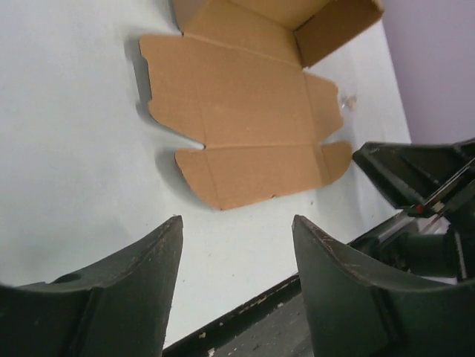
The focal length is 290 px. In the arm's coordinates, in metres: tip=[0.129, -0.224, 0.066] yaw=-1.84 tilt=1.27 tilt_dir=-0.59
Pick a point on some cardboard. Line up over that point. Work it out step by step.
Cardboard: pixel (231, 87)
Where the gripper would land: (178, 228)
Offset right in the picture ≈ 0.042 m
Offset up in the picture ≈ 0.121 m
Picture right, in the arm's axes = (cos(yaw), sin(yaw)) = (cos(-1.84), sin(-1.84)) = (-0.266, -0.964)
Picture up, in the arm's axes = (-sin(yaw), cos(yaw)) = (0.964, -0.266)
Move = offset right * picture right + offset up * picture up = 0.042 * (-0.266, -0.964) + 0.121 * (0.964, -0.266) = (0.105, -0.073) m
Target = tip + move = (0.129, -0.224) + (0.105, -0.073) = (0.234, -0.297) m
Distance to move = sqrt(0.105^2 + (-0.073)^2) = 0.128 m
Lined up before the move (within 0.02 m)? 0.128 >= 0.02, so no
